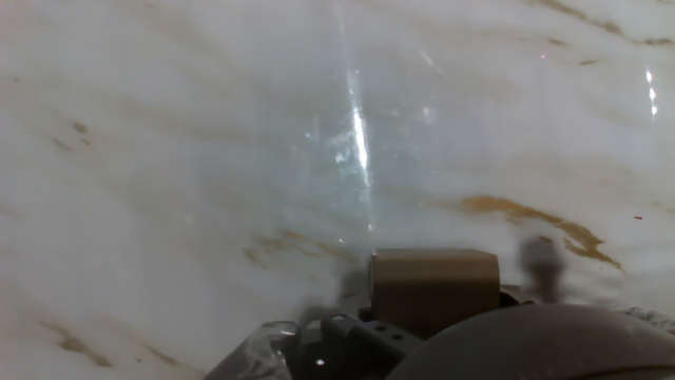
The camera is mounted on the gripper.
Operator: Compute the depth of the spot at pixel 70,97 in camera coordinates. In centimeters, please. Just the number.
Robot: 32.2
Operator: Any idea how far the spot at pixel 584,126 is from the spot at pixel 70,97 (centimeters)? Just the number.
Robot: 34.1
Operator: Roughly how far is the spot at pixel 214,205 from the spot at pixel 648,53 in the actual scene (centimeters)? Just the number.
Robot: 30.1
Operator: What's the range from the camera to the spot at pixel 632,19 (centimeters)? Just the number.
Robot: 31.3
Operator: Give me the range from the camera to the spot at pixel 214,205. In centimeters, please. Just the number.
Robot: 31.7
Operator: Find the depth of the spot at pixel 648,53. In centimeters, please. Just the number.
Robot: 31.2
